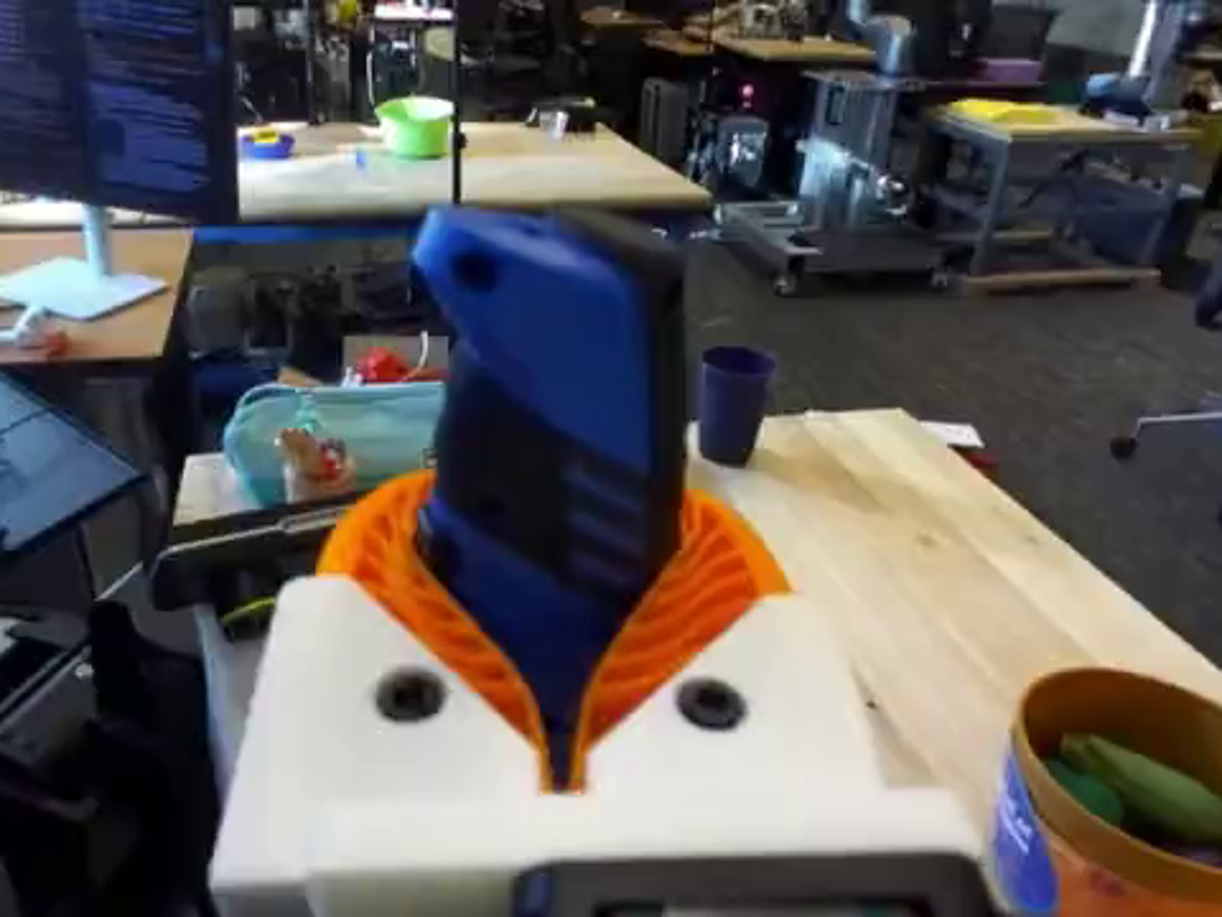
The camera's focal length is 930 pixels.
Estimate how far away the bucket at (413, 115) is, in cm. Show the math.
True size: about 18.3 cm
Edges: (383, 127), (449, 127)
Apparent size = 449 - 383 = 66 px
Depth = focal length * true size / apparent size = 930 * 18.3 / 66 = 257.9 cm
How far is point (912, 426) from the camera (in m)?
1.058
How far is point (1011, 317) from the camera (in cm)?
407.1
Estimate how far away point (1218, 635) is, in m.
2.196
